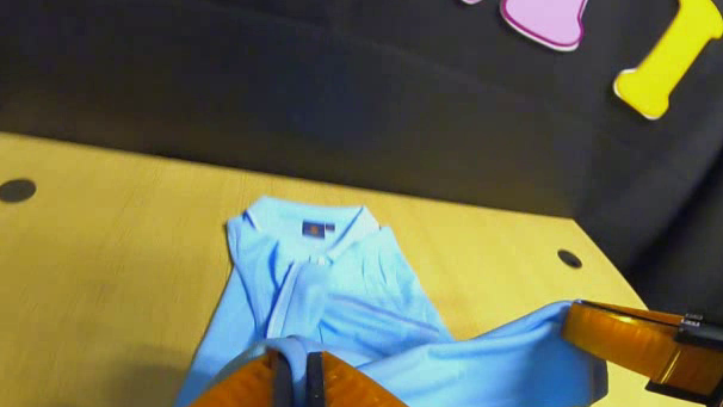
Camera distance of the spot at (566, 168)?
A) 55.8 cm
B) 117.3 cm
A
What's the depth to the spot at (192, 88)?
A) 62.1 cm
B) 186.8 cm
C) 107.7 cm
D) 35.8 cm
D
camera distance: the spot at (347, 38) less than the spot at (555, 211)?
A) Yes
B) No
A
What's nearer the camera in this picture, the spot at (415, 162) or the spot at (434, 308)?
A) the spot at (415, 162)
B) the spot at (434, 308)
B
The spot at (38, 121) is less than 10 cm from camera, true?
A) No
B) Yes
A
